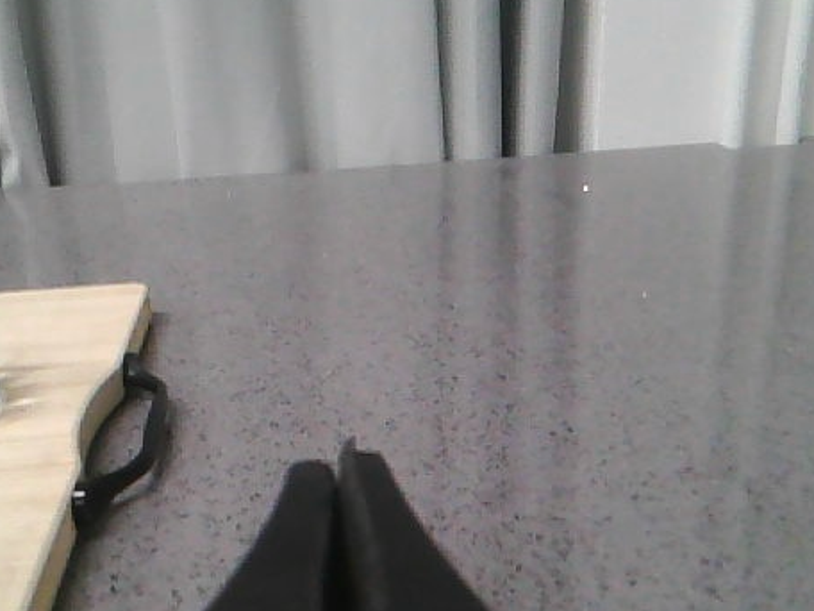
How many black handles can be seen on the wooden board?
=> There is one black handle in view.
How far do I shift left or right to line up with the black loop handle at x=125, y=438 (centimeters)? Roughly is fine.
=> 8 cm left
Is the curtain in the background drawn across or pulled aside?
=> Drawn across
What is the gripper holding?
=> The gripper isn't holding anything.
